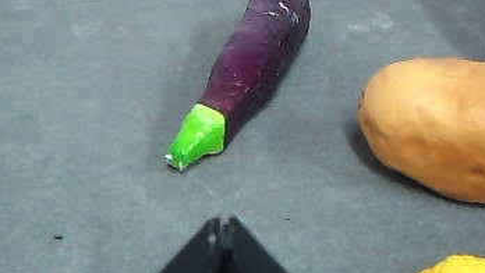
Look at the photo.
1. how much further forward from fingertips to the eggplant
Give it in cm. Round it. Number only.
22
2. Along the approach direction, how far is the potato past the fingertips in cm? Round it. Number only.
12
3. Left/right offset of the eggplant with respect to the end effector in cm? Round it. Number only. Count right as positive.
+2
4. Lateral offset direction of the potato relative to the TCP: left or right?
right
